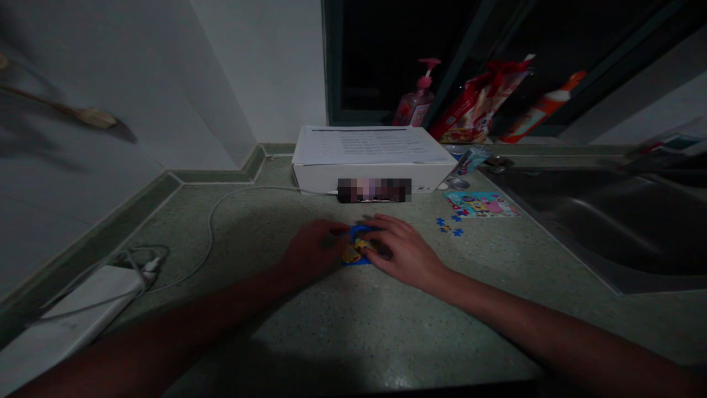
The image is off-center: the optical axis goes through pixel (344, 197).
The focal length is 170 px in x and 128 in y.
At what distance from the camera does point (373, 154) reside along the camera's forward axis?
37.1 centimetres

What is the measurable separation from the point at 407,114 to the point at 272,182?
0.457 metres

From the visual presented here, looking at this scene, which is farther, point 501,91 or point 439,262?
point 501,91

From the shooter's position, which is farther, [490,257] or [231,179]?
[231,179]

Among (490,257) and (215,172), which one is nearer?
(490,257)

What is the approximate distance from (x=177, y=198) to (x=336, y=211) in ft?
1.279

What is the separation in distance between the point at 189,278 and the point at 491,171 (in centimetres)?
80.6

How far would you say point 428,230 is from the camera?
36.5 centimetres

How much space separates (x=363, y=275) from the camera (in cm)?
29.0

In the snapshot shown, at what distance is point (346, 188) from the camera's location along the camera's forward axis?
0.389m

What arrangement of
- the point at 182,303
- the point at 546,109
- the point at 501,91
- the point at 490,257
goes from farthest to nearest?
the point at 546,109
the point at 501,91
the point at 490,257
the point at 182,303

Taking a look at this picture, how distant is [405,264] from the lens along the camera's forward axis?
241 mm

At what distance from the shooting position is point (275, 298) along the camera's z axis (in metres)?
0.264

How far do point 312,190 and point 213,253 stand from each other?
24.7 cm

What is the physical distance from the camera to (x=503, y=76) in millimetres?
416

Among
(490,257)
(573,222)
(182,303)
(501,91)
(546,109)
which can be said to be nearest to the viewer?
(182,303)

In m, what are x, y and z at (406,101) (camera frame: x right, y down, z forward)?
(0.172, -0.354, 0.474)

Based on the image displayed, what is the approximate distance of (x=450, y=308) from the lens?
0.264 metres

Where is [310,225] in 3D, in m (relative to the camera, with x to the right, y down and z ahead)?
(-0.056, 0.060, 0.283)

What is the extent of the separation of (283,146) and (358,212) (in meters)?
0.381

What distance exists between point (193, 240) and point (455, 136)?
76.7 cm

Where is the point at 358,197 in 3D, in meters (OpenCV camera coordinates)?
(0.035, -0.002, 0.409)

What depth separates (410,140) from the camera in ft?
1.389
